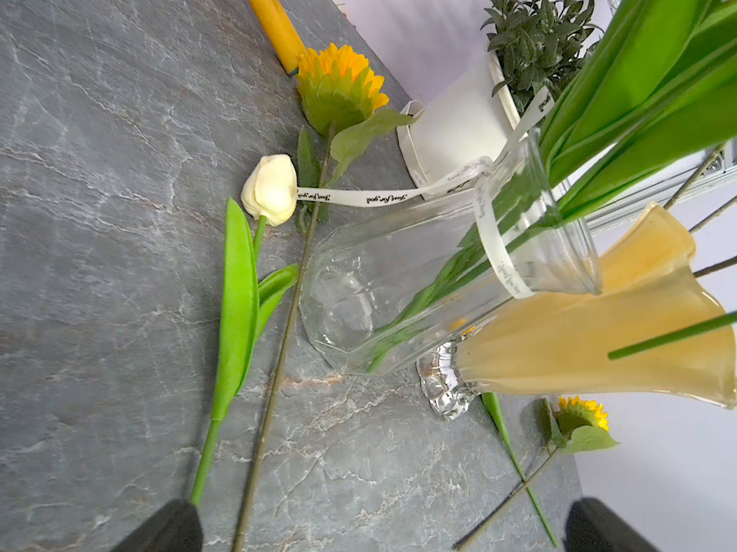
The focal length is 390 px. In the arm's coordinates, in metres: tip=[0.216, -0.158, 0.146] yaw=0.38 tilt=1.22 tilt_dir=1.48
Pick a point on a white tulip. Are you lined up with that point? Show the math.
White tulip: pixel (270, 190)
Where the gripper would land if it went straight down: (137, 529)
Offset right in the picture ≈ 0.016 m
Offset up in the picture ≈ 0.182 m
Picture right, in the arm's axes = (cos(yaw), sin(yaw)) = (cos(0.38), sin(0.38)) = (0.929, 0.371)
Picture up, in the arm's axes = (-sin(yaw), cos(yaw)) = (-0.371, 0.929)
Move = offset right * picture right + offset up * picture up = 0.016 * (0.929, 0.371) + 0.182 * (-0.371, 0.929) = (-0.053, 0.175) m
Target = tip + move = (0.216, -0.158) + (-0.053, 0.175) = (0.163, 0.017) m
Distance to move = sqrt((-0.053)^2 + 0.175^2) = 0.183 m
Lined up (within 0.02 m)? 0.183 >= 0.02, so no
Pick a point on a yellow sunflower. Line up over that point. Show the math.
Yellow sunflower: pixel (339, 81)
Where the gripper would land if it went straight down: (137, 529)
Offset right in the picture ≈ 0.046 m
Offset up in the picture ≈ 0.307 m
Picture right, in the arm's axes = (cos(yaw), sin(yaw)) = (cos(0.38), sin(0.38)) = (0.929, 0.371)
Picture up, in the arm's axes = (-sin(yaw), cos(yaw)) = (-0.371, 0.929)
Move = offset right * picture right + offset up * picture up = 0.046 * (0.929, 0.371) + 0.307 * (-0.371, 0.929) = (-0.071, 0.302) m
Target = tip + move = (0.216, -0.158) + (-0.071, 0.302) = (0.145, 0.144) m
Distance to move = sqrt((-0.071)^2 + 0.302^2) = 0.310 m
Already lined up (within 0.02 m)? 0.310 >= 0.02, so no
